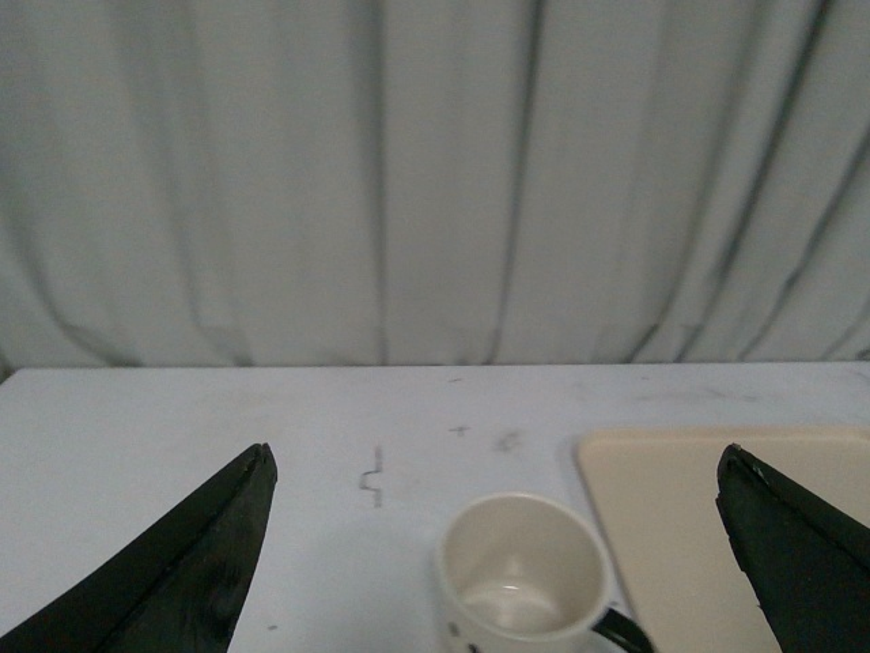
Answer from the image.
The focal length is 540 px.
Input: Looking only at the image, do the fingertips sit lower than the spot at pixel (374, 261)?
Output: Yes.
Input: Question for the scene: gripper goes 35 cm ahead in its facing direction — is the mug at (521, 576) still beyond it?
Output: No.
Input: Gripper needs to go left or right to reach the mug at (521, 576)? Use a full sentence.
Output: With respect to the fingers, the mug at (521, 576) is located on the right.
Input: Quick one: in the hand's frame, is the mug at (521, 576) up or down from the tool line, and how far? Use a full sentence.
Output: The gripper's vertical error to the mug at (521, 576), expressed in its own frame, is 26.4 cm down.
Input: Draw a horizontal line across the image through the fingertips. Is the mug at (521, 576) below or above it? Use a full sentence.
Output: In the image, the mug at (521, 576) is below the fingertips.
